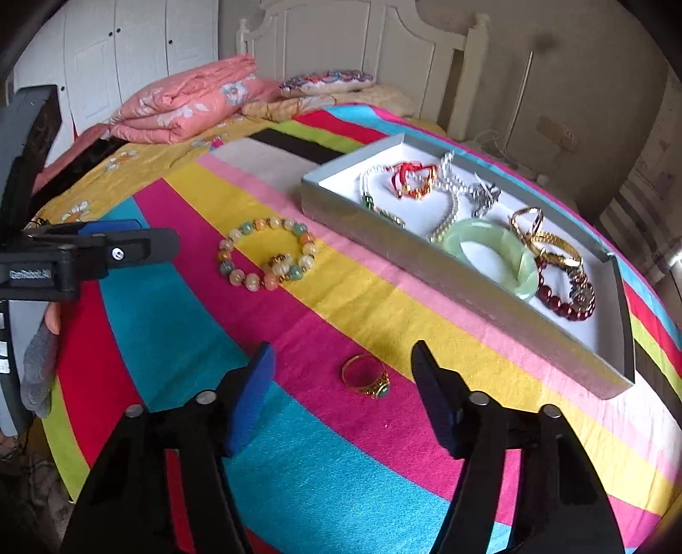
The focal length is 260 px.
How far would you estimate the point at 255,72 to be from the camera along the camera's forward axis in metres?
0.852

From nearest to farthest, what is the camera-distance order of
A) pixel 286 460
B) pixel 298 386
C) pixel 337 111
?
pixel 286 460 < pixel 298 386 < pixel 337 111

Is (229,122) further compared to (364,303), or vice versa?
(229,122)

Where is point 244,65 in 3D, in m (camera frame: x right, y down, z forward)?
(-0.427, -0.937, 0.789)

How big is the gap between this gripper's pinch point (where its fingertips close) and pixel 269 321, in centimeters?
4.4

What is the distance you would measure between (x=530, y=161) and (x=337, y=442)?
1.087 m

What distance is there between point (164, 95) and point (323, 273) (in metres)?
0.985

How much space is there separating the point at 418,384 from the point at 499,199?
0.749ft

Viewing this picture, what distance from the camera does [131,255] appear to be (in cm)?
9.1

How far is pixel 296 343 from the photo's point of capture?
130 millimetres

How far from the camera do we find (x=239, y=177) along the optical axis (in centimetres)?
23.1

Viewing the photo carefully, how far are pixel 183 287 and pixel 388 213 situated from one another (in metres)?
0.154

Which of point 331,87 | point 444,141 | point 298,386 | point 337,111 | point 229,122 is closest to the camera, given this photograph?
point 298,386

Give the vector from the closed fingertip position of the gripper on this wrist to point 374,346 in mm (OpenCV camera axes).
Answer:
(15, -3, 3)

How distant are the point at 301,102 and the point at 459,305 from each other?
89.4 centimetres

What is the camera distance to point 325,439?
10.1 cm

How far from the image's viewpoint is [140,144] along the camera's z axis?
0.746 meters

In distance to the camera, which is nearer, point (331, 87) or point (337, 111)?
point (337, 111)

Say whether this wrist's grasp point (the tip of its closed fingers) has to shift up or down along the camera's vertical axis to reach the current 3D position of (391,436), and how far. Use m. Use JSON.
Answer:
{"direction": "down", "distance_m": 0.034}

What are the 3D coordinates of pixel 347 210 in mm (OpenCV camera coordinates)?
(3, -45, 161)

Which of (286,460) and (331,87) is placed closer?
(286,460)

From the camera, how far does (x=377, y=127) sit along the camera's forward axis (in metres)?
0.352

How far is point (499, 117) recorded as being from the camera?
713mm

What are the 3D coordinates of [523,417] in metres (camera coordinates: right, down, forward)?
(0.059, 0.045, 0.062)

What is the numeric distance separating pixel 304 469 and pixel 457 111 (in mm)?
1097

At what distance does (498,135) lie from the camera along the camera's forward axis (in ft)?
2.355

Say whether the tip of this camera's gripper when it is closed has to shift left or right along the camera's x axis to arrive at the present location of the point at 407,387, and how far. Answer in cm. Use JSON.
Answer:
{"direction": "right", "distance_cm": 3.0}
